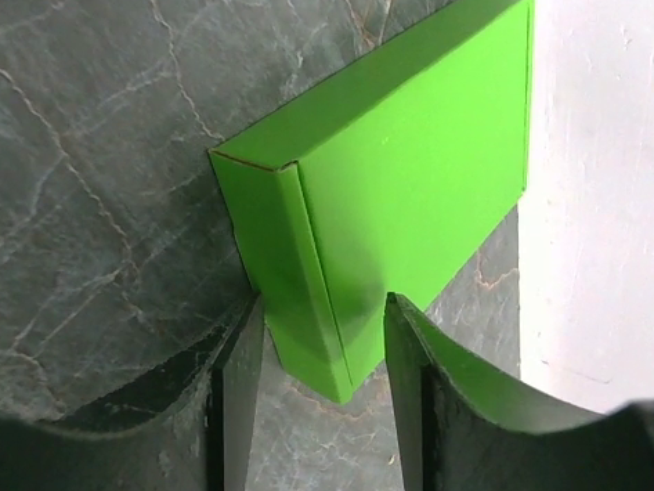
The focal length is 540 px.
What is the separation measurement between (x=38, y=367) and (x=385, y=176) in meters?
0.090

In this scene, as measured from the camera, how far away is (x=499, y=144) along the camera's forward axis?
190 mm

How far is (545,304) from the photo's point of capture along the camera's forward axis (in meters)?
0.395

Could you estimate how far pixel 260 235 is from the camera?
5.13 inches

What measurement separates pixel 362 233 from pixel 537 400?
0.231ft

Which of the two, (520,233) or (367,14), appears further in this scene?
(520,233)

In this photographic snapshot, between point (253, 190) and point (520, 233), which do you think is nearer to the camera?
point (253, 190)

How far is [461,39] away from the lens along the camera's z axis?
15.2cm

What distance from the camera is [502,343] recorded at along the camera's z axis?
35.3 cm

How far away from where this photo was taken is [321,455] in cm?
21.0

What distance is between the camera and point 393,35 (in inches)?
6.56

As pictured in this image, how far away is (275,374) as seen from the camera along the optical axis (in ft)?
0.564

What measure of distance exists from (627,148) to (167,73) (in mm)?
248

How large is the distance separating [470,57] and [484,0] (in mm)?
37

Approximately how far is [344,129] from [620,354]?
0.350 m

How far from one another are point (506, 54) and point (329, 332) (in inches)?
4.16

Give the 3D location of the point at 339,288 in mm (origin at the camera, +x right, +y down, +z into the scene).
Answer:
(3, 11, 138)

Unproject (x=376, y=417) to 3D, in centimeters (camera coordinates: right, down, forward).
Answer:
(2.2, 7.5, 23.9)

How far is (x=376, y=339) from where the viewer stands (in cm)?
16.2

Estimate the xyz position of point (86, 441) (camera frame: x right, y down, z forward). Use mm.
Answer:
(-19, 15, 42)

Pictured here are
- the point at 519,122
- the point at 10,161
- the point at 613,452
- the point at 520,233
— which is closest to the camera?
the point at 613,452

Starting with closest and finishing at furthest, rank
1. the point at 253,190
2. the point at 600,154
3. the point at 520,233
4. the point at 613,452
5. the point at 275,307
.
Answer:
the point at 613,452, the point at 253,190, the point at 275,307, the point at 600,154, the point at 520,233

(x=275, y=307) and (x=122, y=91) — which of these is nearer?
(x=122, y=91)
